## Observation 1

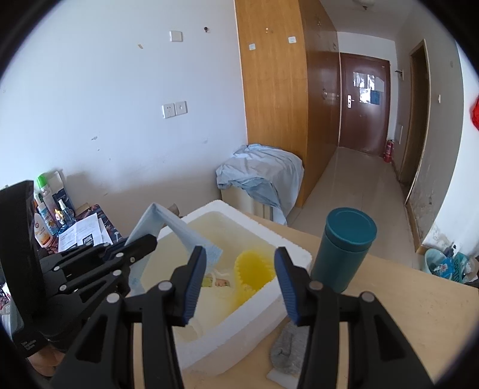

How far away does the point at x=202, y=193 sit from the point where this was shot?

It's 5 ft away.

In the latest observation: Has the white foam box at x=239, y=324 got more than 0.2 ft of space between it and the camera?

yes

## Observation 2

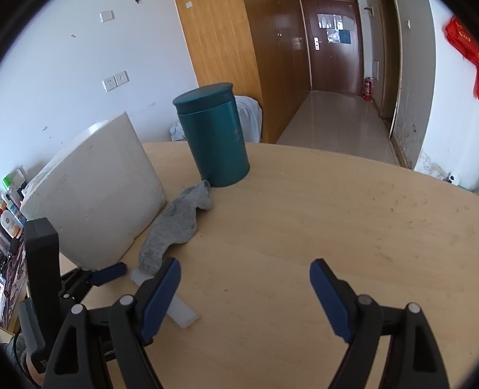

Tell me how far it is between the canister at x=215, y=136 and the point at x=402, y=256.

~1 ft

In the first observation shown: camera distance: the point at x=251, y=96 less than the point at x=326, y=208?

yes

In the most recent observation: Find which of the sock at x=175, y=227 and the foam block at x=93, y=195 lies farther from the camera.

The sock lies farther out.

